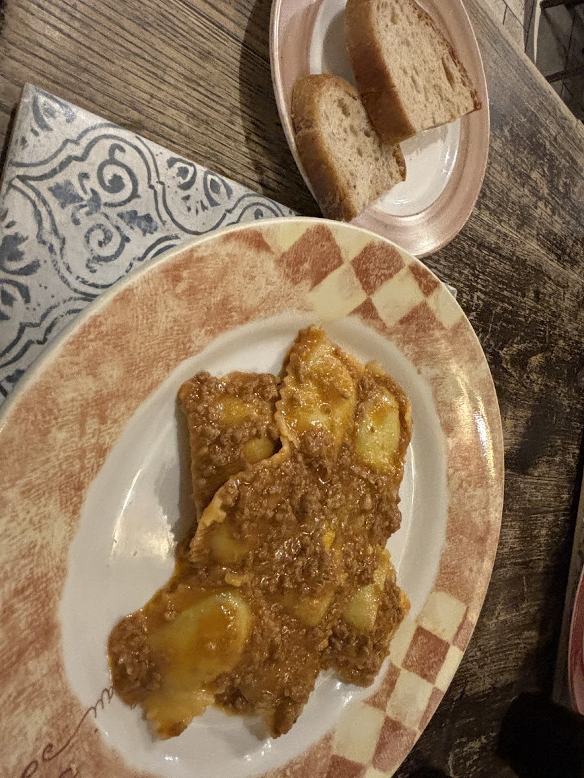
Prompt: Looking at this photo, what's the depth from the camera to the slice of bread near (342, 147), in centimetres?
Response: ~44.1 centimetres

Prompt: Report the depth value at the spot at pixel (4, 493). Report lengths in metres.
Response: ~0.304 metres

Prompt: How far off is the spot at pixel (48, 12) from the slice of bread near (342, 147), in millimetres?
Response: ~167 millimetres

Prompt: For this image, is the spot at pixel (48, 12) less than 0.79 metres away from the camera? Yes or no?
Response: yes

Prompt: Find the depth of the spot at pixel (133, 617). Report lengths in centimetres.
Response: ~36.2 centimetres

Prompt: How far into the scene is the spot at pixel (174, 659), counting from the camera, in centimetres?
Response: ~35.7 centimetres

